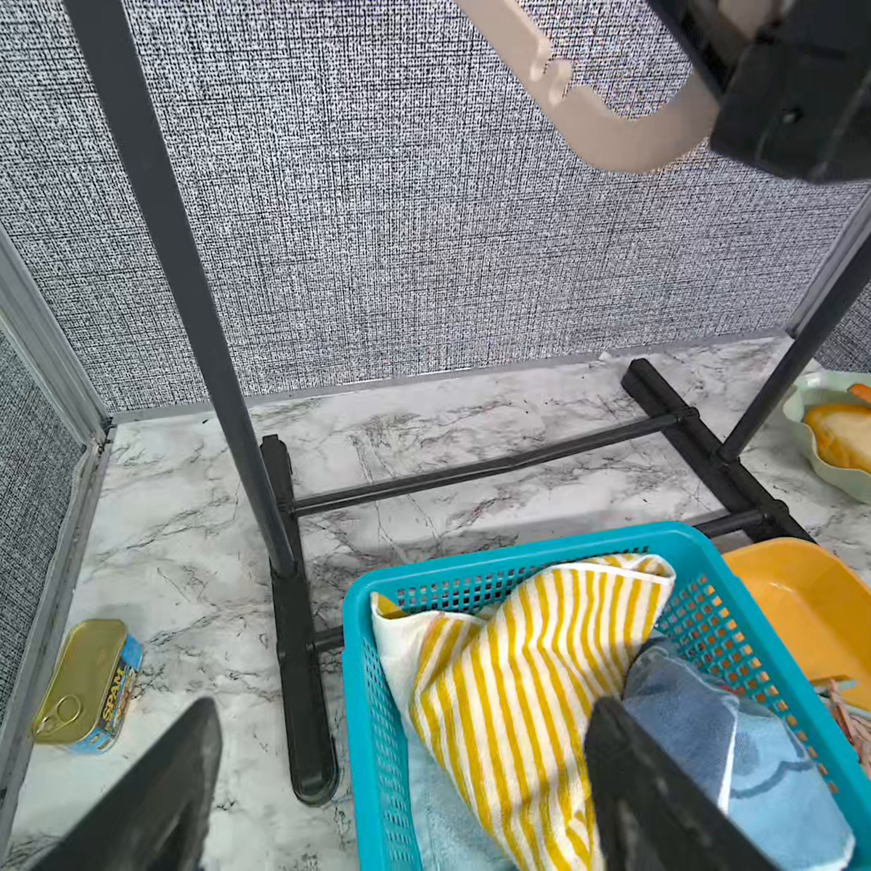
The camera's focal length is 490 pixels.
| the Spam can depth estimate | 41 centimetres. |
| left/right shift for the Spam can | 26 centimetres to the left. |
